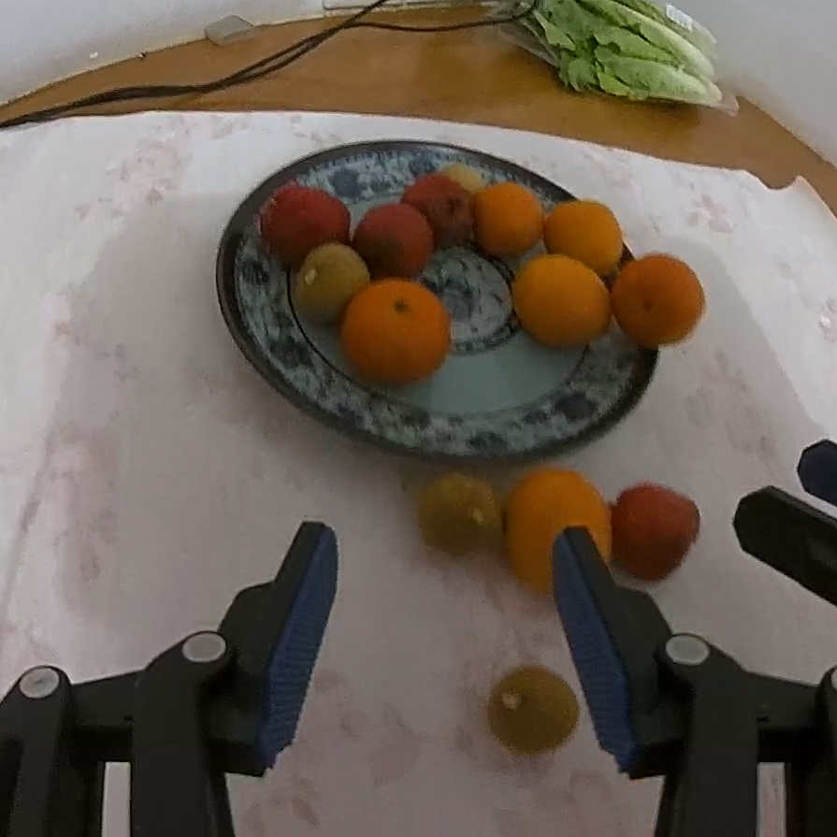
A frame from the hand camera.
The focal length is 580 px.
[request] Picture a shutter sliding down over the image from the top. Which gets covered first: the orange at pixel (x=394, y=337) or the brownish fruit at pixel (x=653, y=522)?
[reply] The orange.
[request] After rotating the picture a whole turn, is the orange at pixel (x=394, y=337) on the right or left of the brownish fruit at pixel (x=653, y=522)?
[reply] Left.
[request] To shift a zoomed-in viewing window from the orange at pixel (x=394, y=337) over to the small yellow-brown fruit at pixel (x=534, y=708), would the window move left or right?
[reply] Right.
